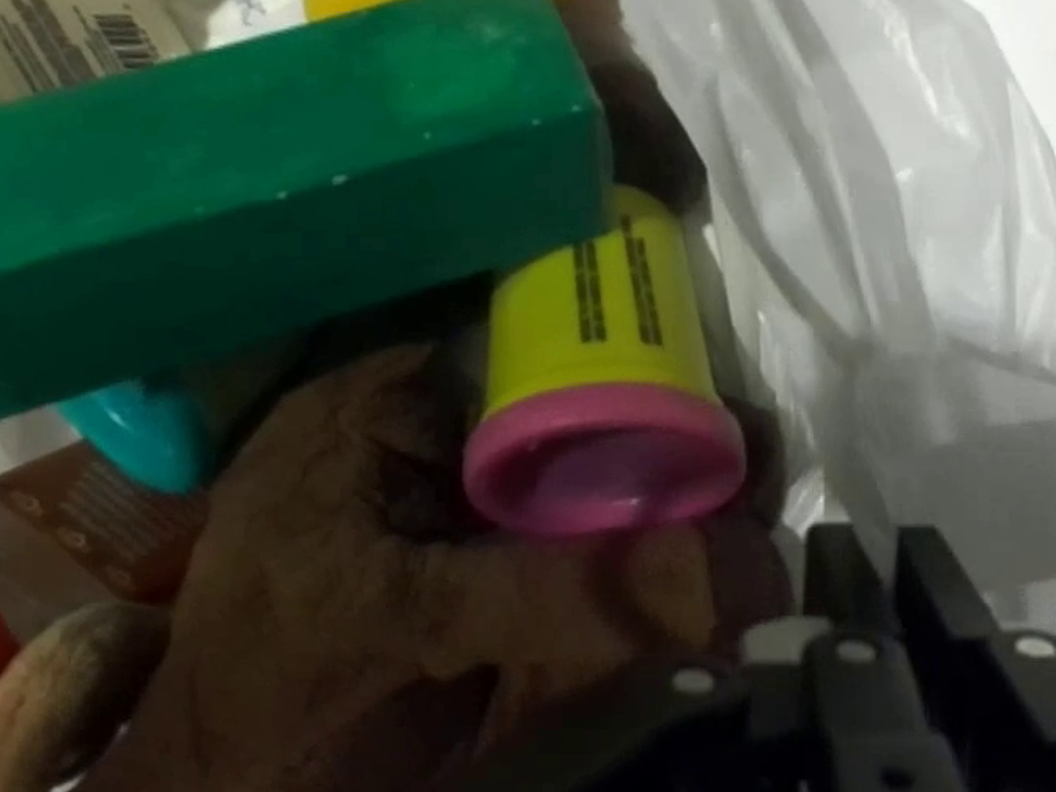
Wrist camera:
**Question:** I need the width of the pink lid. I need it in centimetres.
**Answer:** 4.9

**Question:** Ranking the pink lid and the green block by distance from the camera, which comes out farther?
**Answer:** pink lid

